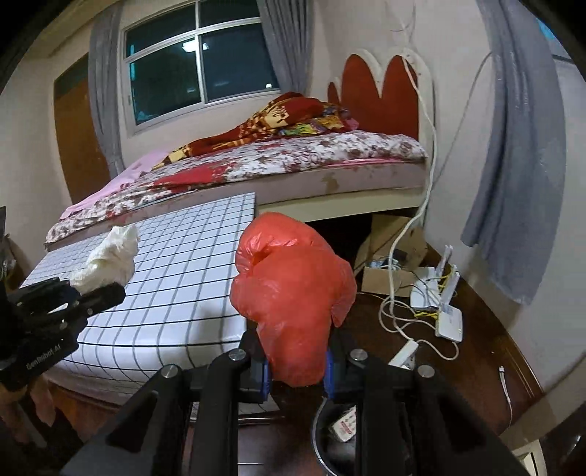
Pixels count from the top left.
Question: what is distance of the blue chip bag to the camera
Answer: No blue chip bag in this image.

Question: Estimate, in the real 3D scene, the distance from the spot at pixel x=323, y=134 to the spot at pixel x=234, y=219.
Answer: About 42.1 inches.

Question: Estimate depth: the crumpled red plastic bag.
Answer: About 3.5 inches.

